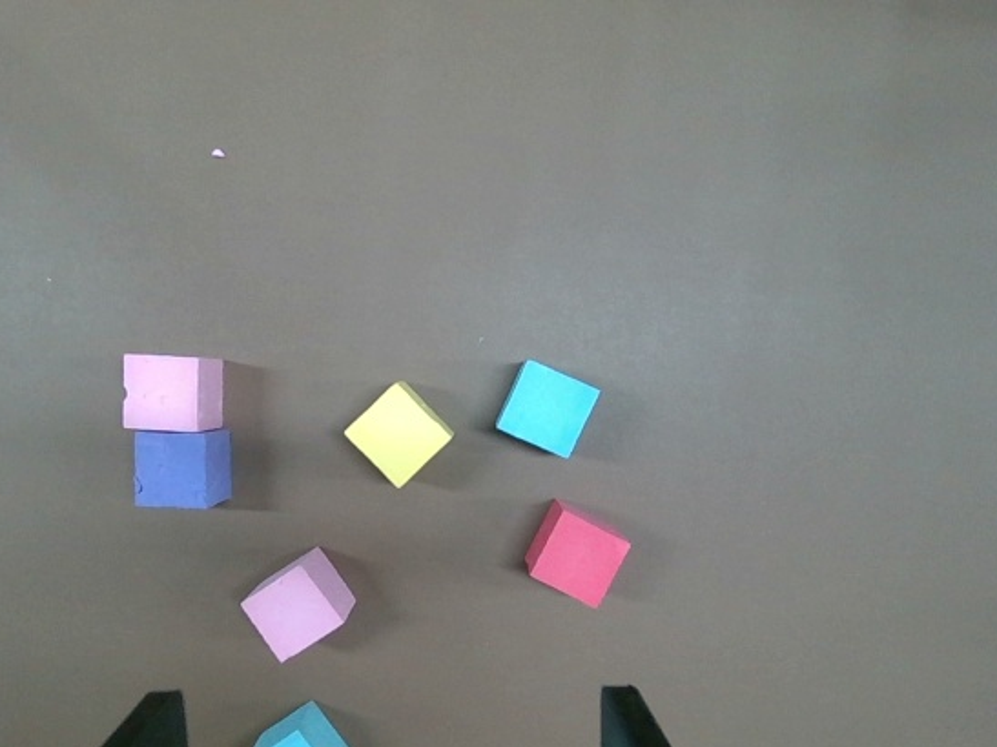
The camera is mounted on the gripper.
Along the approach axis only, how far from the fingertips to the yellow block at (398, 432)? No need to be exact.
~392 mm
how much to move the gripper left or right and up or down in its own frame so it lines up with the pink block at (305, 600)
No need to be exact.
left 94 mm; down 114 mm
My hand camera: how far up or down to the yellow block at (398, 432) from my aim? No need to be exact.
up 20 mm
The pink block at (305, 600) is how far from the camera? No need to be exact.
~563 mm
